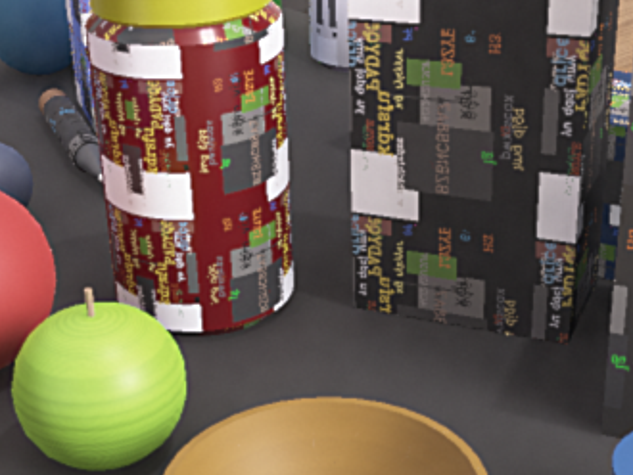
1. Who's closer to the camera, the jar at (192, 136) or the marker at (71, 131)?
the jar
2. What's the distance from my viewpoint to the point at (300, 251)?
approx. 588 millimeters
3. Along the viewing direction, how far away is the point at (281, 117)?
approx. 499 millimeters
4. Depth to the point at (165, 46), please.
approx. 458 millimeters
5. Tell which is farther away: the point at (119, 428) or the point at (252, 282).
the point at (252, 282)
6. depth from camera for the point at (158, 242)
approx. 495 millimeters
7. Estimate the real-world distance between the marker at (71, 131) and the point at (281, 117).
approx. 233 millimeters
